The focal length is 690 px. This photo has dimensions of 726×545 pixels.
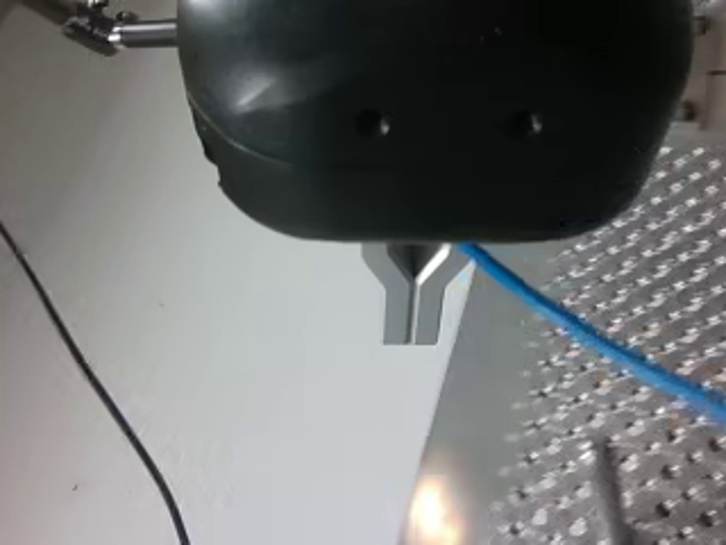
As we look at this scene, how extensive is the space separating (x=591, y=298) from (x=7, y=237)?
552mm

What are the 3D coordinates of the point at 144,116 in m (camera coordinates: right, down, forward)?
(-0.216, -0.153, 0.685)

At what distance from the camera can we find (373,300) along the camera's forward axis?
0.483 m

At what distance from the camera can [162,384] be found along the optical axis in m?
0.506

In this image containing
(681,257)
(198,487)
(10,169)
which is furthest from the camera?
(10,169)

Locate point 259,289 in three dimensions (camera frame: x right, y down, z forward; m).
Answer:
(-0.078, 0.013, 0.520)

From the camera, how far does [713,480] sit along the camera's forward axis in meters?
0.351

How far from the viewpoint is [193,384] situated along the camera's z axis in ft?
1.628

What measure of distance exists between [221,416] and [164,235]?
186mm

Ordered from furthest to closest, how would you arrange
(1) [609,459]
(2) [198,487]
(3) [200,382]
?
1. (3) [200,382]
2. (2) [198,487]
3. (1) [609,459]

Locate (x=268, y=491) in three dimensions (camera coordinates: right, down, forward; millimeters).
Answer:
(-60, 139, 434)

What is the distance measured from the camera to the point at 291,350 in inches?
19.01

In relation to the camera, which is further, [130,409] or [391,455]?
[130,409]

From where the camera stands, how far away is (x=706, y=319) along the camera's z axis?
0.395 m

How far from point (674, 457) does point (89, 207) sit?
52.5cm

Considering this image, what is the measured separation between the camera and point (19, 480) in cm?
51.9

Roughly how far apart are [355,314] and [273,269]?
84mm

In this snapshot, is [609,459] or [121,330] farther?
[121,330]

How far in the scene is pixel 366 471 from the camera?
419 millimetres

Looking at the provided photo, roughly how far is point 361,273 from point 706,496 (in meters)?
0.256

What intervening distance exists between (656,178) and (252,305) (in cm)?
29.3

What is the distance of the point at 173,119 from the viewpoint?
66.8 cm

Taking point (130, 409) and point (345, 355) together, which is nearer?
point (345, 355)
